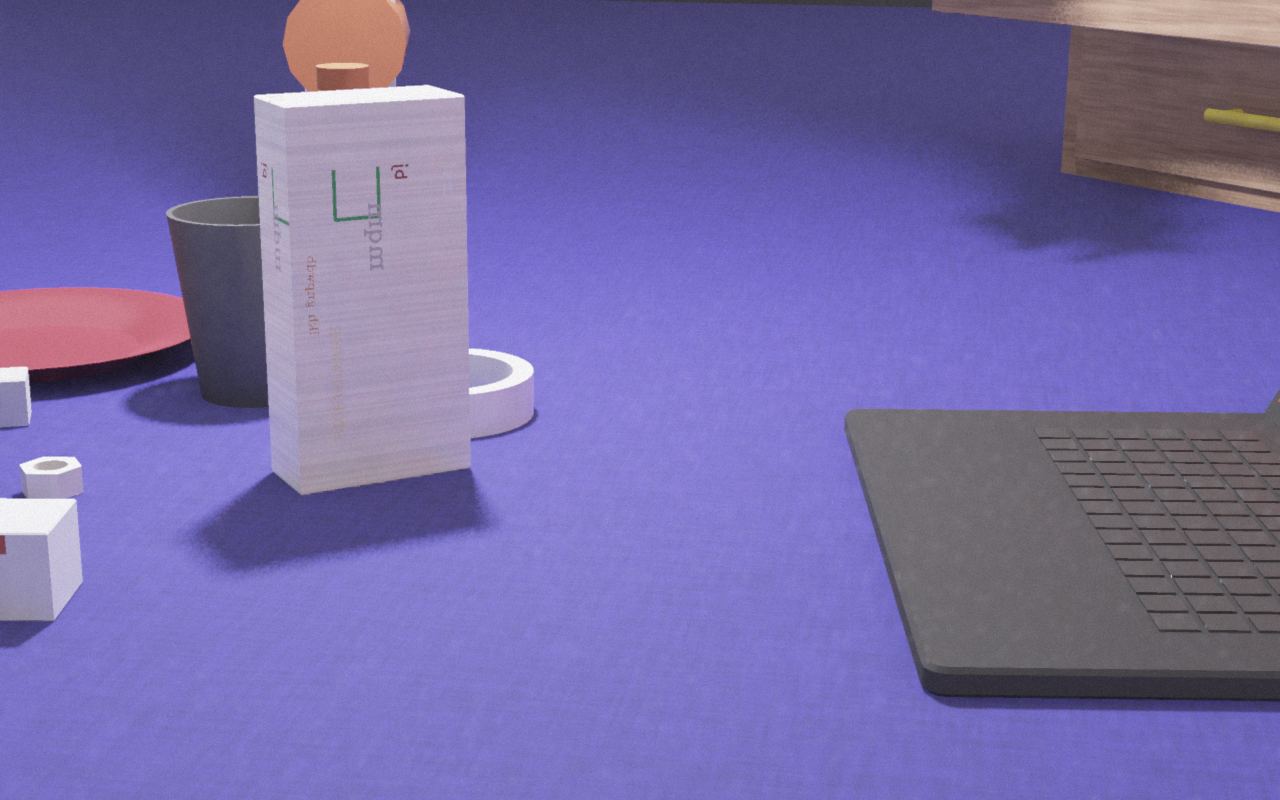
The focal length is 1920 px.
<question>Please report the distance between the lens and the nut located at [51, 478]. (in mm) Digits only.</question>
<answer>900</answer>
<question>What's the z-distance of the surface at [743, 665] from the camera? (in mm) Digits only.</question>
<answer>730</answer>
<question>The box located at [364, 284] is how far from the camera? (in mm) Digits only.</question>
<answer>903</answer>
